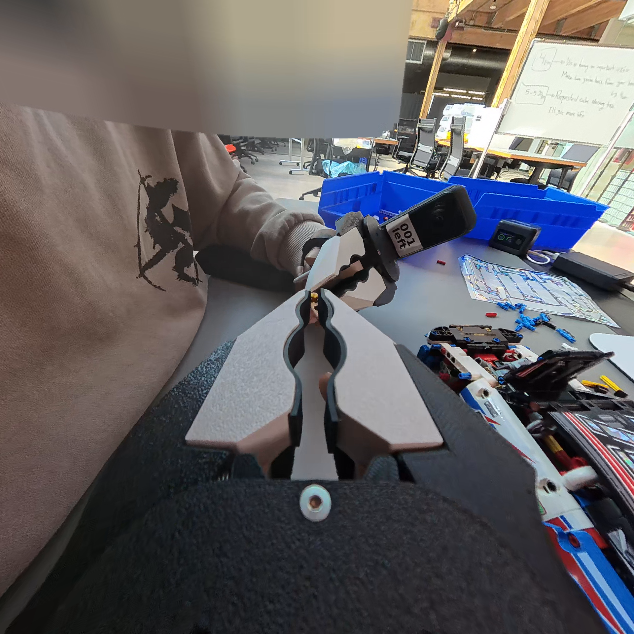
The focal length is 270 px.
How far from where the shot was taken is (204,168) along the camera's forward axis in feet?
1.094

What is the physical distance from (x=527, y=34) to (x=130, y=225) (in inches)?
236.44

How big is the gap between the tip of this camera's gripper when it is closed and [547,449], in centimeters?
20.9

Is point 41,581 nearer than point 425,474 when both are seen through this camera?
No

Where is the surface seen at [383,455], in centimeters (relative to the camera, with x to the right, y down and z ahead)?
(1.6, 3.3, 6.4)

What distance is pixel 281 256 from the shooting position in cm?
35.4

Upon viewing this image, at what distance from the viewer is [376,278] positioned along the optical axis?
241 millimetres

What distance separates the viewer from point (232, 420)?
0.225 feet

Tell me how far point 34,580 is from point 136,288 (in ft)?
0.621

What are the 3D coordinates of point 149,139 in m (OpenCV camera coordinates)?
(-0.161, -0.171, 0.256)

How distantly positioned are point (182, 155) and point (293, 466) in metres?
0.358

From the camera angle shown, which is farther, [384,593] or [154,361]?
[154,361]

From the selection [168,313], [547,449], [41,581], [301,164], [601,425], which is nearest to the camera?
[41,581]

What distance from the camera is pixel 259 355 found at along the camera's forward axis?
9.0cm

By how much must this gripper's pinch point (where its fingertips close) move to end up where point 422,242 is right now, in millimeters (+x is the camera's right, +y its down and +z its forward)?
(107, -61, 116)

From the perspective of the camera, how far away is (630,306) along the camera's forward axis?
0.433 meters

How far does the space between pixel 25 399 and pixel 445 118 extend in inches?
225.33

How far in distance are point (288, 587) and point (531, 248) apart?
0.803m

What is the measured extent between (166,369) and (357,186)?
0.569m

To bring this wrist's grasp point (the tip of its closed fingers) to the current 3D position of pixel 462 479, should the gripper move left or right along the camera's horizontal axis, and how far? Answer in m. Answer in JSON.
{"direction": "right", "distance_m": 0.031}

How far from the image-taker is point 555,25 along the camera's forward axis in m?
4.967

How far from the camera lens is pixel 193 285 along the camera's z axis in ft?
1.040

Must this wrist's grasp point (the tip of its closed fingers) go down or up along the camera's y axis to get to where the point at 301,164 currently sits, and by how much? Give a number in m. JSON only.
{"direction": "up", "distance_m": 2.600}

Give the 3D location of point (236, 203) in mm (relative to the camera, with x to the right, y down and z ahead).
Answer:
(-114, -161, 378)

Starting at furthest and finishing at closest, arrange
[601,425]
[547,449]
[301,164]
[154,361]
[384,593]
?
[301,164], [154,361], [547,449], [601,425], [384,593]

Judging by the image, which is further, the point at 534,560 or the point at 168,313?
the point at 168,313

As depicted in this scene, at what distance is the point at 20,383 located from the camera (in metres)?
0.148
